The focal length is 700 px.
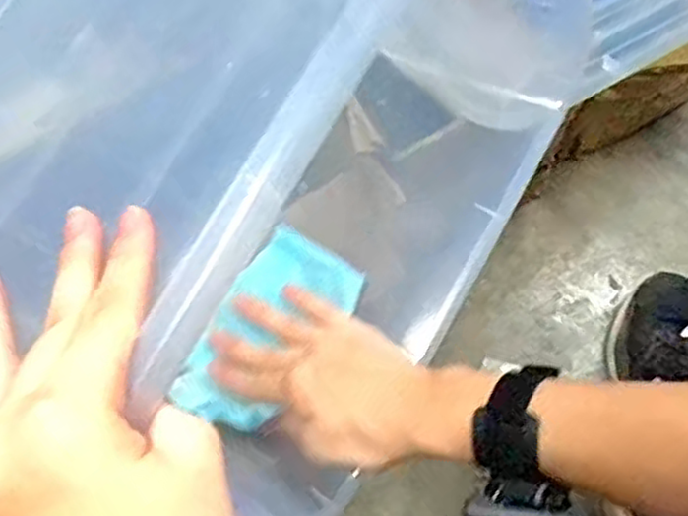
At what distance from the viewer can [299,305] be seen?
48.7cm

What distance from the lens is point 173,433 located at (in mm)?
217

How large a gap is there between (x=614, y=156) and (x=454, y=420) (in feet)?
1.837

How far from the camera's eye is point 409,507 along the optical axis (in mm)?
702

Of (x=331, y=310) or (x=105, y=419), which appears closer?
(x=105, y=419)

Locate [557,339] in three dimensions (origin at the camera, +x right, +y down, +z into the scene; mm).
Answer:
(236, 90, 774)

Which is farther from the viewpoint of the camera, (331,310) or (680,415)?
(331,310)

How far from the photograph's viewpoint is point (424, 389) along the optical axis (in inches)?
15.99

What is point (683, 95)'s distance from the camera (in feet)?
2.801

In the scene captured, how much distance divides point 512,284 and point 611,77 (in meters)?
0.282

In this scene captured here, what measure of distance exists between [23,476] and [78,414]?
2.0 centimetres

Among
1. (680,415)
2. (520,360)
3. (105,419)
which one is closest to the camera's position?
(105,419)

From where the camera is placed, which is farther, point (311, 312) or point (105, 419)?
point (311, 312)

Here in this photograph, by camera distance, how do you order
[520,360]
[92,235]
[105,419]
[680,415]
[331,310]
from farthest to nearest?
1. [520,360]
2. [331,310]
3. [680,415]
4. [92,235]
5. [105,419]

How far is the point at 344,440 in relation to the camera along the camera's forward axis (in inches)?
16.20

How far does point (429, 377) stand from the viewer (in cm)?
41.3

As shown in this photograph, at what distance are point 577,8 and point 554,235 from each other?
1.288 ft

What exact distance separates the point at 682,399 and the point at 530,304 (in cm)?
45.0

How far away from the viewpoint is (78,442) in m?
0.186

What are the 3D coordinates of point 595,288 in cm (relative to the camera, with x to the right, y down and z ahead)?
(28.6, 3.4, 79.6)

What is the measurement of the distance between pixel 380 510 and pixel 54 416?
56.7 centimetres

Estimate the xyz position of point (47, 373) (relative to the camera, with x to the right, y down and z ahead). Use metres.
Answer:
(-0.086, 0.034, 0.202)

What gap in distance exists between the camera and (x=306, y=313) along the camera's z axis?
48.3 cm
